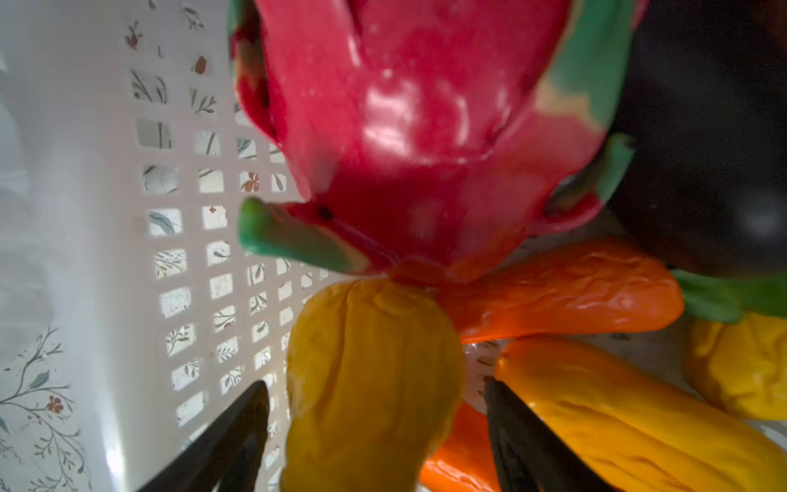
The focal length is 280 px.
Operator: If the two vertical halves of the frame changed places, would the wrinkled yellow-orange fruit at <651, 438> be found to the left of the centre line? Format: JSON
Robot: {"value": "yes"}
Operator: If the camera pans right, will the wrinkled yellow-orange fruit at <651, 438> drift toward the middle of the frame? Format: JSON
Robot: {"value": "yes"}
